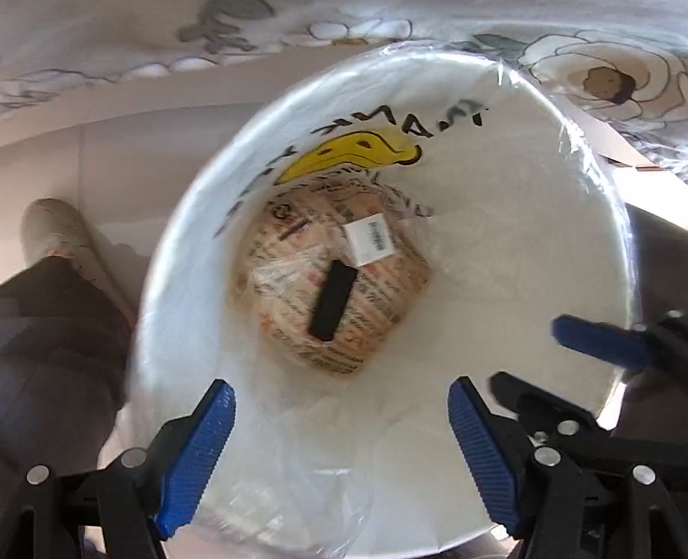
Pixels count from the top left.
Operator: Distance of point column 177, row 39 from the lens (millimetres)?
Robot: The depth is 76 mm.
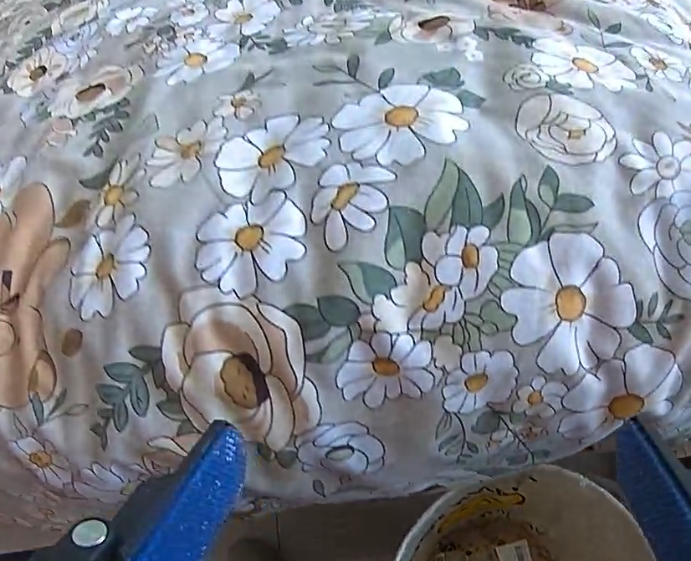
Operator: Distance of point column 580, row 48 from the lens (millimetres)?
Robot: The depth is 347 mm.
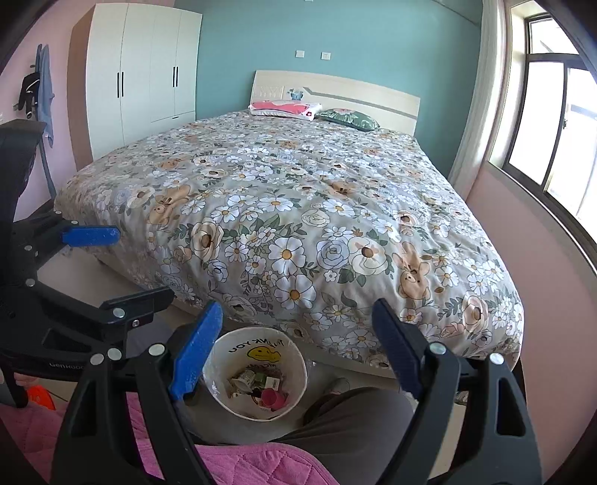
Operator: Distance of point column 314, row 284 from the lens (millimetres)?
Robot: The depth is 411 mm.
